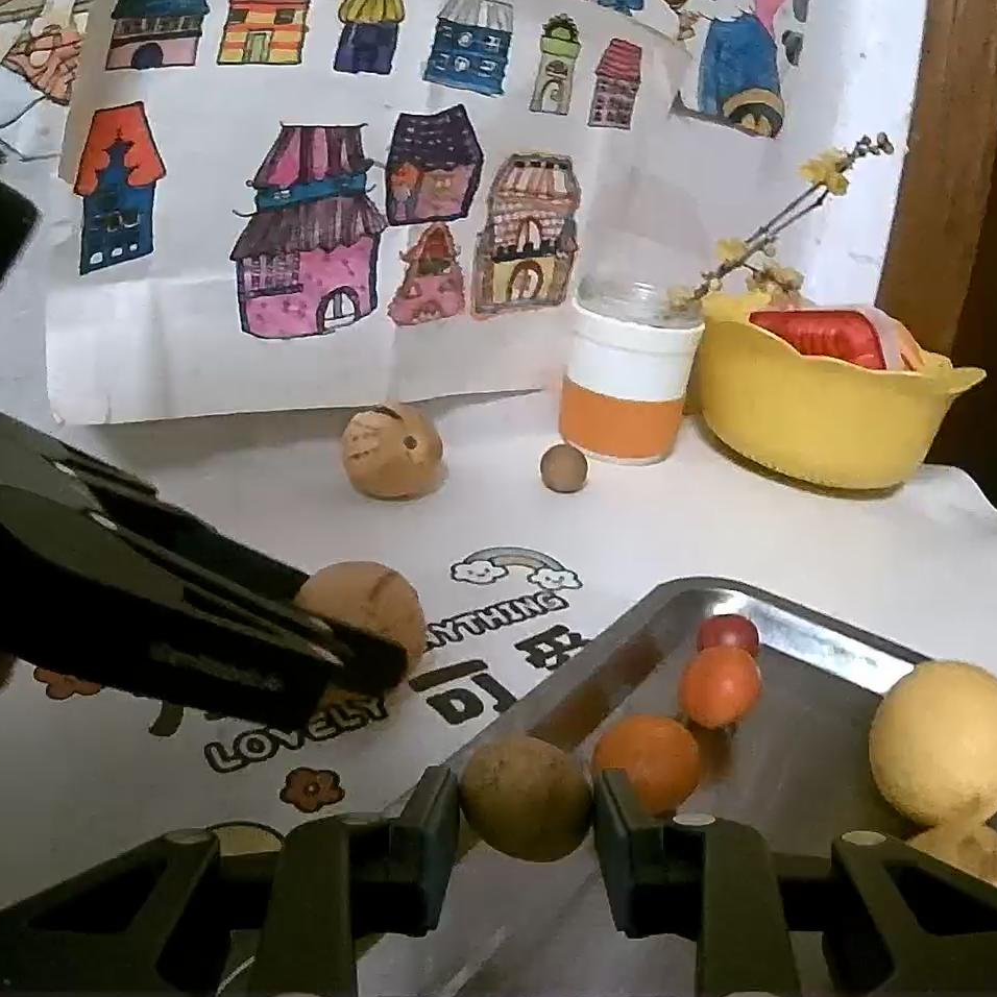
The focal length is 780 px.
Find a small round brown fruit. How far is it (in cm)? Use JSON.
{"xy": [526, 797], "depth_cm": 13.4}
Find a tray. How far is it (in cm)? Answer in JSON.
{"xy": [519, 929], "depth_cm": 19.4}
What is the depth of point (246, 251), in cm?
33.7
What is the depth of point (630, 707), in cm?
28.0
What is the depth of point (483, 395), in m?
0.48
